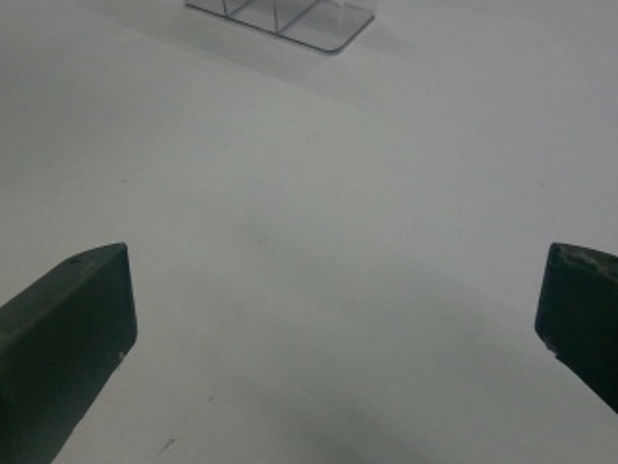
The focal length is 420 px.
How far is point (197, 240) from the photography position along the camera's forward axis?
17.8cm

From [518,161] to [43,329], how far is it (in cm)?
20.8

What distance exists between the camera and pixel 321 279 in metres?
0.168

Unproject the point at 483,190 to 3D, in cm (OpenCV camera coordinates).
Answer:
(8.0, -1.9, 19.5)

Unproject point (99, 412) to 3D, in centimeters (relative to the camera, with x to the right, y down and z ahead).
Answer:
(-7.0, 6.1, 13.7)

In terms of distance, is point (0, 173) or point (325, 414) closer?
point (325, 414)

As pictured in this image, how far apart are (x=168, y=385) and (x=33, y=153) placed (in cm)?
14.6

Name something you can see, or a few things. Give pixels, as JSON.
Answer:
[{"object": "organizer", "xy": [292, 18]}]

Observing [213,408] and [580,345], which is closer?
[580,345]

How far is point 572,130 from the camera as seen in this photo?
21.8 centimetres

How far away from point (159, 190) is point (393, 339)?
0.123 meters

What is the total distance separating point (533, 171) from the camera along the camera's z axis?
202mm

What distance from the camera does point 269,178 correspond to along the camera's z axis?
0.653 feet

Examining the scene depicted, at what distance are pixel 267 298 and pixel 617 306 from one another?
11.4cm

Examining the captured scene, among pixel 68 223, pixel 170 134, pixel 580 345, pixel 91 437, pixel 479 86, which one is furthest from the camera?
pixel 479 86

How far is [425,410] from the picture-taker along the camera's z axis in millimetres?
140

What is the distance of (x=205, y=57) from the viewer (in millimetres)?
257

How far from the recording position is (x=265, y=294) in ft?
0.537
